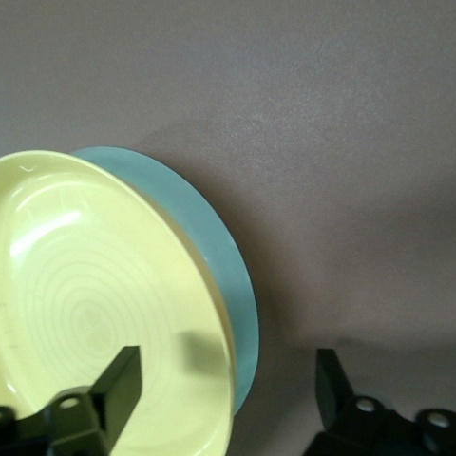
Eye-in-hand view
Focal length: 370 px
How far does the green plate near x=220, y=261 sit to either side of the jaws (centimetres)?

0.6 centimetres to the left.

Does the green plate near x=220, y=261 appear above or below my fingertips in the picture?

Above.

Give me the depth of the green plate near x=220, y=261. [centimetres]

About 17.3 centimetres.

